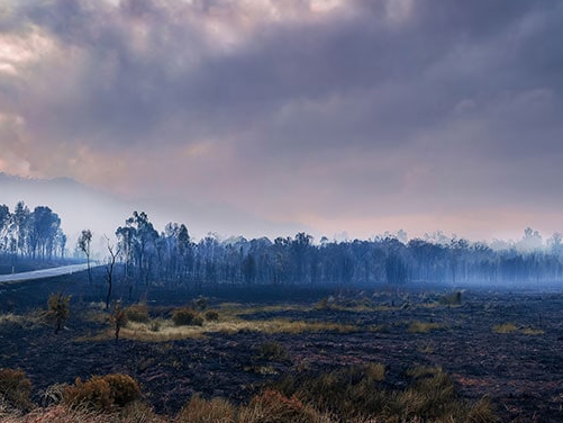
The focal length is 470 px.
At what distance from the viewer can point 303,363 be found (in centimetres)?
2194

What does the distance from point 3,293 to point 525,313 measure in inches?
2350

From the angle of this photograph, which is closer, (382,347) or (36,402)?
(36,402)

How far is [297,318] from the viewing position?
157 ft

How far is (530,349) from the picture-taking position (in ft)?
98.7

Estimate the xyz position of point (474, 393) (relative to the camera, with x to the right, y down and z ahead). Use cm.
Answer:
(700, 664, 1808)

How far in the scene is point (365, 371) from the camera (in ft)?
66.5

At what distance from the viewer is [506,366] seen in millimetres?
24102

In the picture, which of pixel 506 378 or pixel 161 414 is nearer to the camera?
pixel 161 414

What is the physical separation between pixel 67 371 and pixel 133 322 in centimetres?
2026

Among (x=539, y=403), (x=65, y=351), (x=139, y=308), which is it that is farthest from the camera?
(x=139, y=308)

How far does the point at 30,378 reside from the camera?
1833 cm

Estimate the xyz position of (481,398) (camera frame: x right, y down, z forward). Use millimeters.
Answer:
(6644, 6282, 16609)

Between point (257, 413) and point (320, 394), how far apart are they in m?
4.77

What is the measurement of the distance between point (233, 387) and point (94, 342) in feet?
46.6

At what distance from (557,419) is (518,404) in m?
1.50

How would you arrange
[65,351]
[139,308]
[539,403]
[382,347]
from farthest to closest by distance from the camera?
1. [139,308]
2. [382,347]
3. [65,351]
4. [539,403]

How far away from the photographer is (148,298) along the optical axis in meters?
72.2

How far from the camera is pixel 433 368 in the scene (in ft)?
71.0

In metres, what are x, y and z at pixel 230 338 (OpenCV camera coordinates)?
(-3.50, 8.63, 32.02)

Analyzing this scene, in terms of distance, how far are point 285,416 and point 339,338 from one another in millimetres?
23256

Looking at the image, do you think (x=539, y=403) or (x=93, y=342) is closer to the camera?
(x=539, y=403)

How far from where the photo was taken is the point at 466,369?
22872 millimetres
